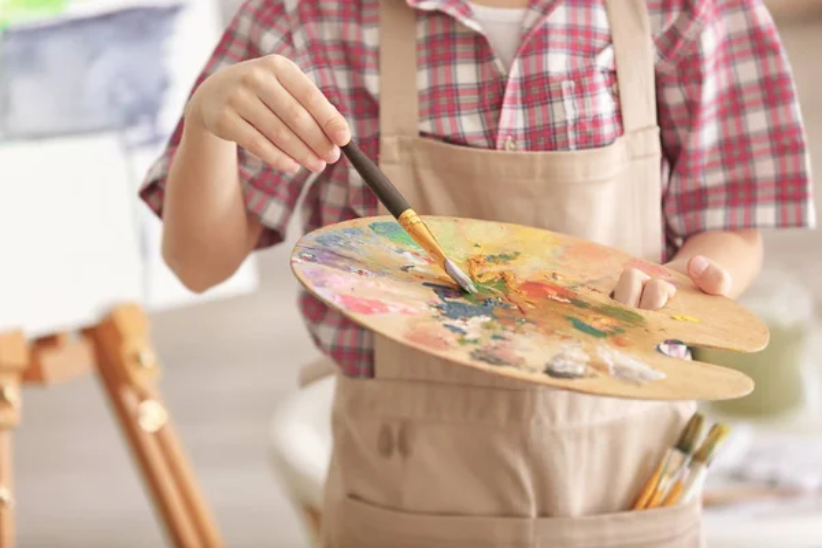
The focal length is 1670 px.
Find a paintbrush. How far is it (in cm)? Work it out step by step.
Pixel: (404, 214)
Edges: (345, 145), (471, 292)
Apparent size = √((471 − 345)² + (292 − 145)²) = 194 px
Actual size ≈ 15.4 cm
Distance from the camera = focal length × actual size / apparent size = 1670 × 15.4 / 194 = 132.6 cm
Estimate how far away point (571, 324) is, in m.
1.317
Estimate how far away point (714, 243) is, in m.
1.579
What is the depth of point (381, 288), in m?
1.292
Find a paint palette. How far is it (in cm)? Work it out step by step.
Pixel: (526, 307)
Edges: (292, 258), (761, 348)
Apparent size = √((761 − 292)² + (348 − 258)²) = 478 px
Actual size ≈ 37.5 cm
Distance from the camera = focal length × actual size / apparent size = 1670 × 37.5 / 478 = 131.0 cm
